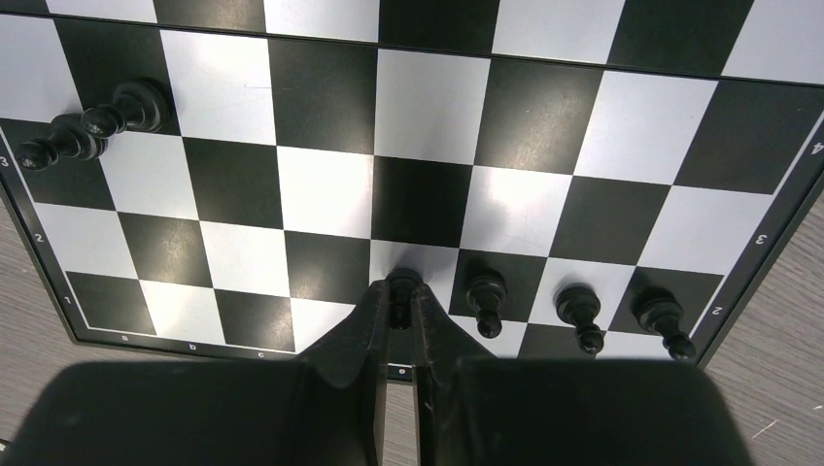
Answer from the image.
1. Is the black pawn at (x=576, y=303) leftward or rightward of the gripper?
right
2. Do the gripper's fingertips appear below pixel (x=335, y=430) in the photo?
no
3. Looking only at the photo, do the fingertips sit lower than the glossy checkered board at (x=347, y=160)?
yes
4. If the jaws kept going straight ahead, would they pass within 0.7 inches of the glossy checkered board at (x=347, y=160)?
no
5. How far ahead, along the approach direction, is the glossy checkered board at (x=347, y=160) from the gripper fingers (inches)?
0.9
